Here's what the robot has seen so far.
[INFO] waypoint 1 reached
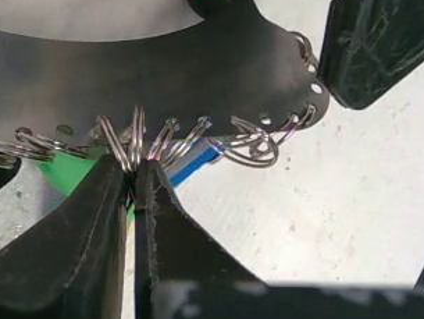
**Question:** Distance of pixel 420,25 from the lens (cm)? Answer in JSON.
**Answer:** {"result_cm": 14.2}

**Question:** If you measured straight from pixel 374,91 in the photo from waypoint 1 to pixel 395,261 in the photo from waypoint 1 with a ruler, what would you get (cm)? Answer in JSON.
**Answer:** {"result_cm": 20.9}

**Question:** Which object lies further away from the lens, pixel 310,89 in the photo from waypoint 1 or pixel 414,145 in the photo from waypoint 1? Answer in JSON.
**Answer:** {"result": "pixel 414,145 in the photo from waypoint 1"}

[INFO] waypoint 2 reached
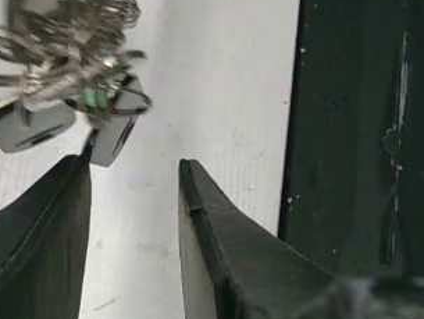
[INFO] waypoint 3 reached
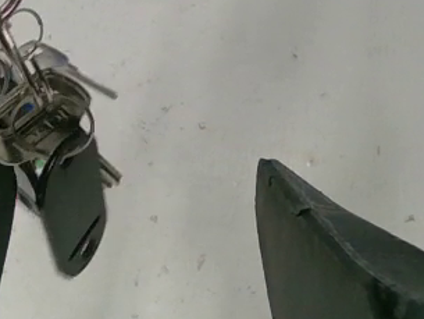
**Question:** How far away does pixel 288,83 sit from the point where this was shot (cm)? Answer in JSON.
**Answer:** {"result_cm": 44.1}

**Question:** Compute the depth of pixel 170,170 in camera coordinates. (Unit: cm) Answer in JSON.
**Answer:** {"result_cm": 41.8}

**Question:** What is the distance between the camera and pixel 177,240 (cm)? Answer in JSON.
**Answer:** {"result_cm": 38.7}

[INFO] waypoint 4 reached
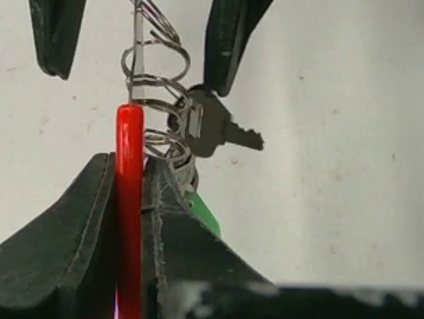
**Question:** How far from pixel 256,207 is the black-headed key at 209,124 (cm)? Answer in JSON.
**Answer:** {"result_cm": 23.8}

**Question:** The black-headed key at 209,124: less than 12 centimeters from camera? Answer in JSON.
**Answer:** {"result": false}

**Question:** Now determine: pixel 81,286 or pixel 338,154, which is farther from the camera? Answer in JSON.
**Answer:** {"result": "pixel 338,154"}

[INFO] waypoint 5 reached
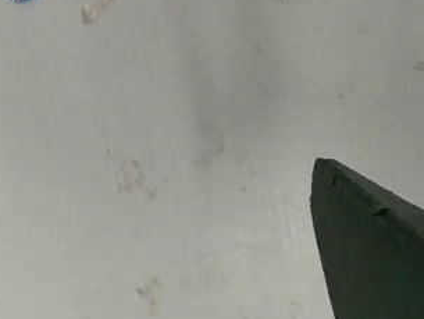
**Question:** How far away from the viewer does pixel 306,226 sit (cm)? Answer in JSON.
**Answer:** {"result_cm": 31.7}

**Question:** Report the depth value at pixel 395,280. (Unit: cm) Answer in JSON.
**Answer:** {"result_cm": 10.2}

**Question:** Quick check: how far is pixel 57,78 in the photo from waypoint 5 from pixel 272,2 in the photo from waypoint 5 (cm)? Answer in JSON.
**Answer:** {"result_cm": 12.8}

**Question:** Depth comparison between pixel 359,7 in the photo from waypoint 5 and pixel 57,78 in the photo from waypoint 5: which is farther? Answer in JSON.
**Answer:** {"result": "pixel 57,78 in the photo from waypoint 5"}

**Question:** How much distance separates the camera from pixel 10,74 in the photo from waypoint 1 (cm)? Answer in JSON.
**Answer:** {"result_cm": 15.8}

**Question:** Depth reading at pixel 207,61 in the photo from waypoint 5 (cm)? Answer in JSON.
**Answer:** {"result_cm": 31.3}

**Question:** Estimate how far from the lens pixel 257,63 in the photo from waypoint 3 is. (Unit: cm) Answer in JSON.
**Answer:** {"result_cm": 45.7}

